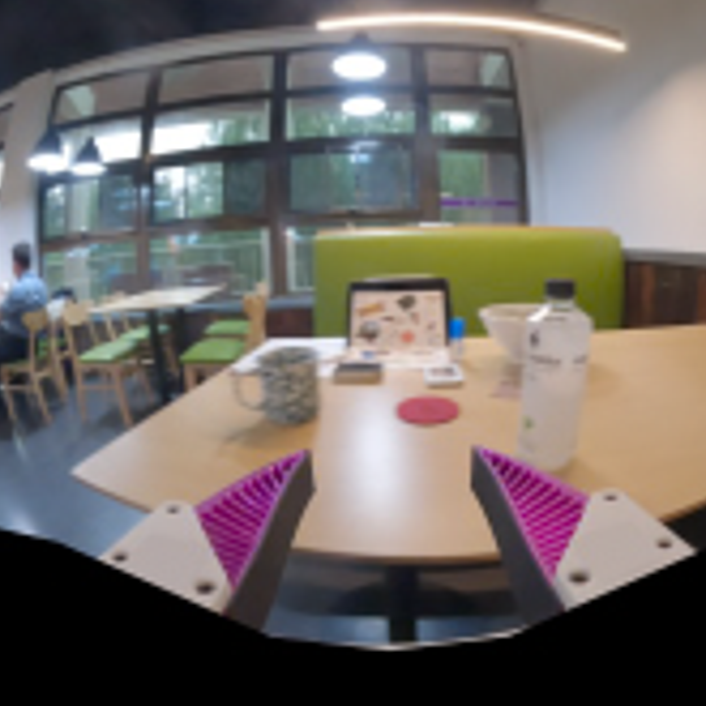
closer to camera: the pale cup-like vessel near (x=280, y=382) or the pale wooden table near (x=382, y=455)?

The pale wooden table, I think.

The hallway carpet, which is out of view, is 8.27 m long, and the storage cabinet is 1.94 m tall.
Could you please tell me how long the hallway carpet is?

8.27 m

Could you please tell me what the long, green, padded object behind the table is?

A bench seat backrest

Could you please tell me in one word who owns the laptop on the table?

Unknown

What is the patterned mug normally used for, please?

Holding drinks

Is the green bench near (x=468, y=275) less than 3 ft away from where the picture was taken? (Y/N)

N

